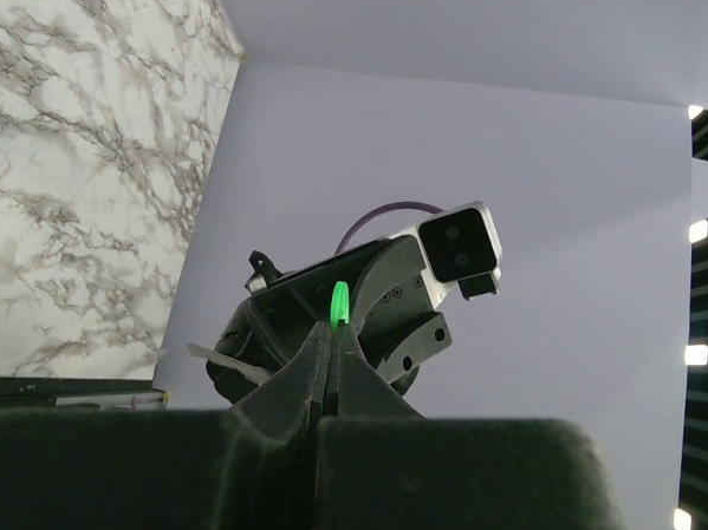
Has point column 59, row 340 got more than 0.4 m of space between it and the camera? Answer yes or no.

Yes.

